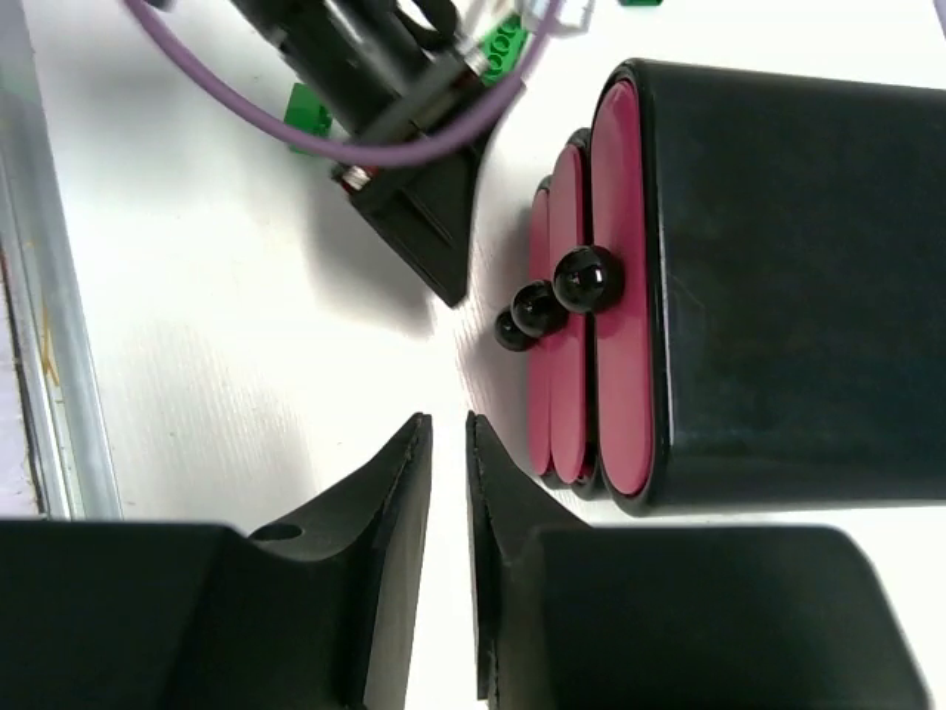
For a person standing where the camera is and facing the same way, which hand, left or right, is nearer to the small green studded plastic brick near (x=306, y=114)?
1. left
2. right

1

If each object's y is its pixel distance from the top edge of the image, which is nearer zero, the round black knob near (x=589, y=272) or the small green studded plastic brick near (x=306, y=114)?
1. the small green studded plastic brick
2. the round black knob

1

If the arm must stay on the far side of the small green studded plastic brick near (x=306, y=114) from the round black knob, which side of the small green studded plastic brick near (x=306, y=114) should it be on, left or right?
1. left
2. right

1

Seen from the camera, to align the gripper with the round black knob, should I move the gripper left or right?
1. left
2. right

2

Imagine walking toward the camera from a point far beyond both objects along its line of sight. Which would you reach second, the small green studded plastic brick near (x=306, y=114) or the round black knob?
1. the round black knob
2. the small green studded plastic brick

1

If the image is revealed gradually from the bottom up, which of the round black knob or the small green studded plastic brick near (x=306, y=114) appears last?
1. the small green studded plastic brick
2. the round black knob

1

